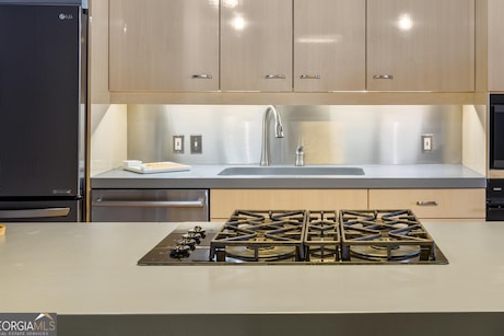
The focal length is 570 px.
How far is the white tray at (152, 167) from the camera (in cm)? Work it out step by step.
Endpoints: (122, 166), (190, 169)
True span ≈ 37.6 cm
Apparent span = √((190 − 122)² + (169 − 166)²) = 68 px
Depth = focal length × true span ÷ apparent span = 570 × 37.6 ÷ 68 = 315.2 cm
